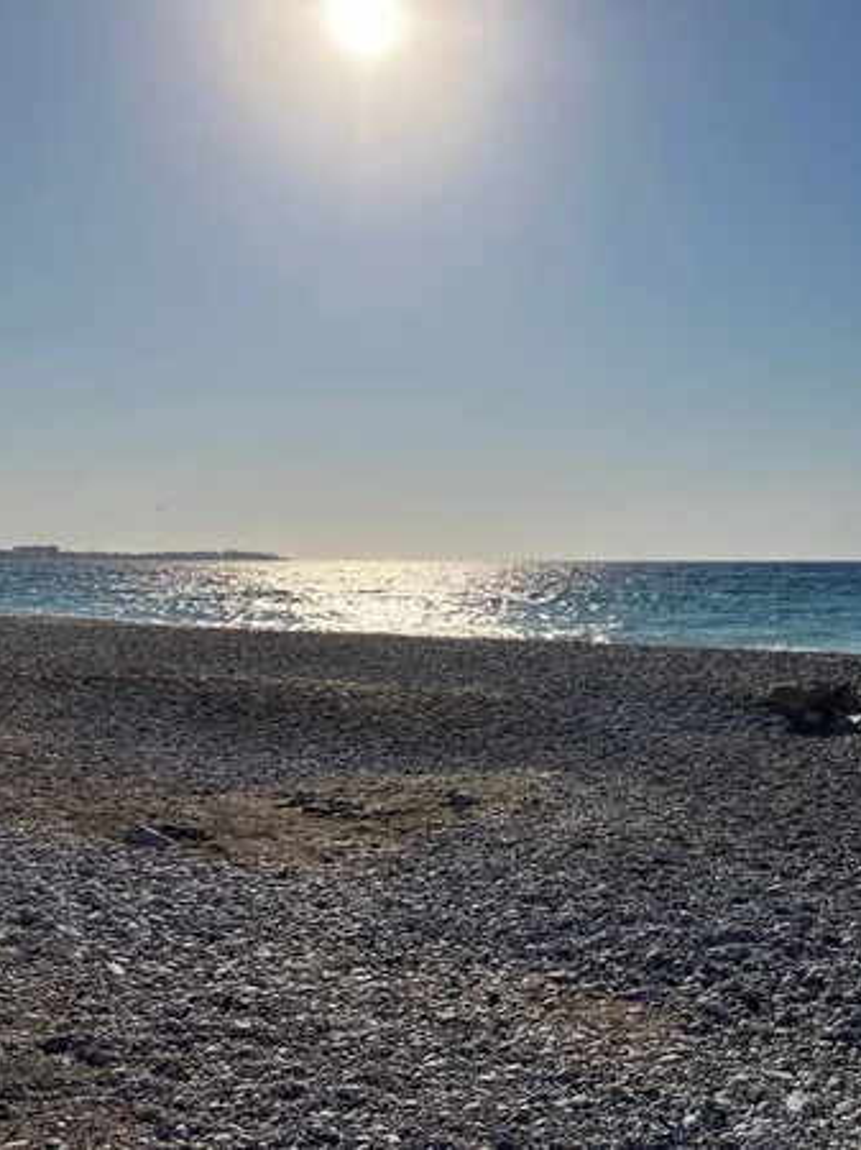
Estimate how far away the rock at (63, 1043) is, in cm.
678.5
